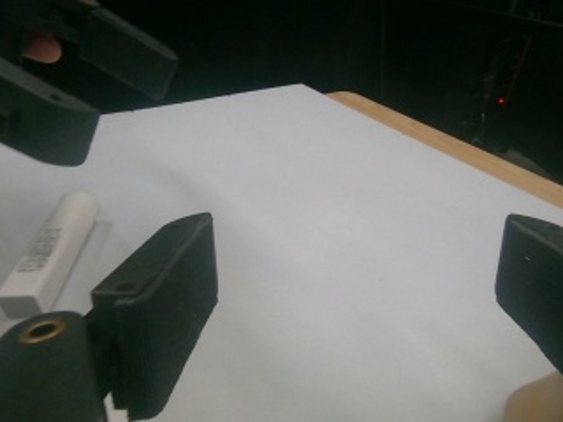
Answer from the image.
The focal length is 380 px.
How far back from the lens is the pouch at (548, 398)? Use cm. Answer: Around 14.3 centimetres
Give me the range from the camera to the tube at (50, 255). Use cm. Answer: Around 21.3 centimetres
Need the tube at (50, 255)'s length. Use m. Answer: Around 0.088 metres
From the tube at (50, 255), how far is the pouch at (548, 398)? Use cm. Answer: Around 25.0 centimetres
